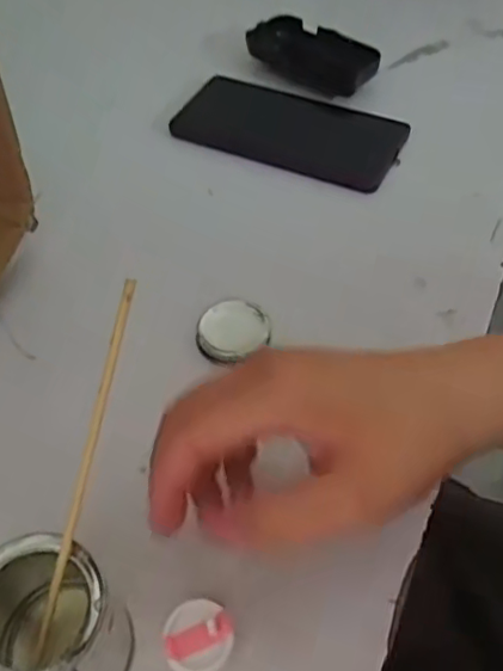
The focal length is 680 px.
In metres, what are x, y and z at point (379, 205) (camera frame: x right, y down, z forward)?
(0.081, -0.083, 0.432)

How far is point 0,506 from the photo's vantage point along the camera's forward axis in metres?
0.329

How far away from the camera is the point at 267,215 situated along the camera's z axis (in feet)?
1.449

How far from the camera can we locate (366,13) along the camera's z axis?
706 millimetres

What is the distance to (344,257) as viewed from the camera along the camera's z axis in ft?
1.389

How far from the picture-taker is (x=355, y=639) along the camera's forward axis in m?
0.284

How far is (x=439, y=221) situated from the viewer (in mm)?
426

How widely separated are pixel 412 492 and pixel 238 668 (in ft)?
0.335

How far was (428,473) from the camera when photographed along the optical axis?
24.8cm

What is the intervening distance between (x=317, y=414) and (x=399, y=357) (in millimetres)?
46

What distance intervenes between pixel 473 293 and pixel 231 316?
14.2 centimetres

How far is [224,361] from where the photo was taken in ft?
1.215

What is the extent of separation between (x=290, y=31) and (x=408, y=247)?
243mm

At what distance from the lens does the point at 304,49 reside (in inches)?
21.01

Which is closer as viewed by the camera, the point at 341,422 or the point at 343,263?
the point at 341,422

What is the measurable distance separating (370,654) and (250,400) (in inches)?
4.69

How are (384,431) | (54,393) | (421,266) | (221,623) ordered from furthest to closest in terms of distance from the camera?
(421,266) → (54,393) → (221,623) → (384,431)

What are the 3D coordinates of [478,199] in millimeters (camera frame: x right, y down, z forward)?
(143, -86, 429)

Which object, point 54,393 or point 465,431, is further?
point 54,393

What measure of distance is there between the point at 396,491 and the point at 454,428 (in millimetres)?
32

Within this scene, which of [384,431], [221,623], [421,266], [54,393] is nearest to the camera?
[384,431]

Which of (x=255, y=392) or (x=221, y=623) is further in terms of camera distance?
(x=221, y=623)

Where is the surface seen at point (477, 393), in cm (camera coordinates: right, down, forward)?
(8.5, 2.2, 25.8)
